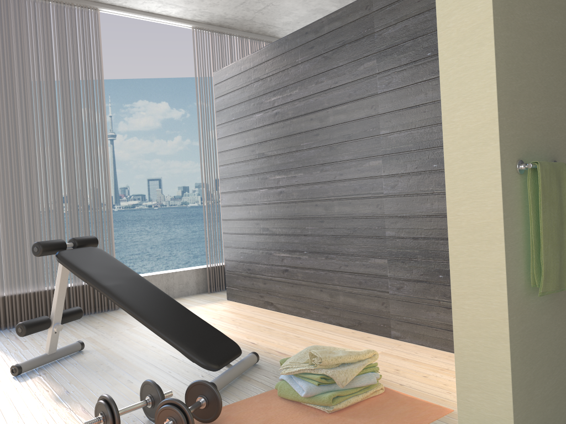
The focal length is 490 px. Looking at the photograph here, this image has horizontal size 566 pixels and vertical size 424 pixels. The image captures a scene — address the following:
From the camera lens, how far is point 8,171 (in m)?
3.95

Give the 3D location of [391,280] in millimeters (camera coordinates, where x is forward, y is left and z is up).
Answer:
(3017, -669, -420)

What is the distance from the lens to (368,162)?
10.2 ft

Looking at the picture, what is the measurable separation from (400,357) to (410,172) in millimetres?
1047

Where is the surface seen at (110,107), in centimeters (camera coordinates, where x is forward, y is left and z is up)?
(3258, 1144, 693)

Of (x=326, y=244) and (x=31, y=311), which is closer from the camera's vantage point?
(x=326, y=244)

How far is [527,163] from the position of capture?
1.61 m

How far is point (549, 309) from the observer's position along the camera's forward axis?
1.68m

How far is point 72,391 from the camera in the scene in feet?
8.07

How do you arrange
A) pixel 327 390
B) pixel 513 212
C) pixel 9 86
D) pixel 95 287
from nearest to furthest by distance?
pixel 513 212 → pixel 327 390 → pixel 95 287 → pixel 9 86

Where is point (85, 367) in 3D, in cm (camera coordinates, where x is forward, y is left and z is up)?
(283, 114, -90)

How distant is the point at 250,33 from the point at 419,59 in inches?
119

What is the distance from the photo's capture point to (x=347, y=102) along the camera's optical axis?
3238 mm

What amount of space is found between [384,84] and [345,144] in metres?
0.48

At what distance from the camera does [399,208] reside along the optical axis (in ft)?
9.64

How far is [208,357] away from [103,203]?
2.48 m

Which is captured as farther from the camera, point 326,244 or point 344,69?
point 326,244

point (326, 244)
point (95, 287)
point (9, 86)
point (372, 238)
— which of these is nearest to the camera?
point (95, 287)

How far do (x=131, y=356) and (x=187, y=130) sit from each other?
103ft

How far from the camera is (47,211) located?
4131 millimetres

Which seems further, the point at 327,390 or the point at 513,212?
the point at 327,390

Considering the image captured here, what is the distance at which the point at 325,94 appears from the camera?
3393 mm

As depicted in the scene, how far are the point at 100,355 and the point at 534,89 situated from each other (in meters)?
2.76
